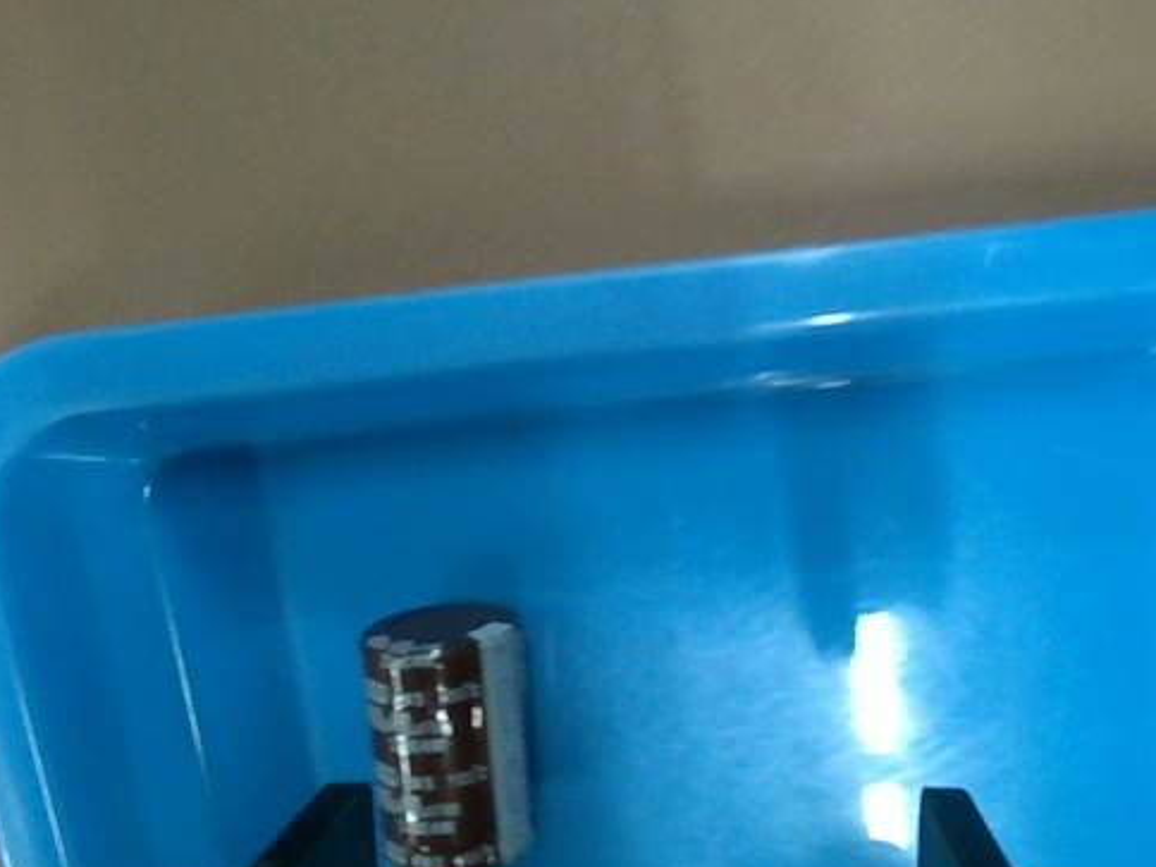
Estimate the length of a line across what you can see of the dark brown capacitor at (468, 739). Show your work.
True span ≈ 2.7 cm
Edges: (374, 748), (524, 735)
Span in pixels = √((524 - 374)² + (748 - 735)²) = 151 px
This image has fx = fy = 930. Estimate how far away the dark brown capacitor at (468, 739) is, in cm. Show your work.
Distance = focal length × true span / span in pixels = 930 × 2.7 / 151 = 16.6 cm
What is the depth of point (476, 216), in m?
0.18
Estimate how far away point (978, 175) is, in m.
0.18
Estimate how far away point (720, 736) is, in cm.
19.8
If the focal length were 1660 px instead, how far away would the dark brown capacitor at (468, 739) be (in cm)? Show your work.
Distance = focal length × true span / span in pixels = 1660 × 2.7 / 151 = 29.7 cm
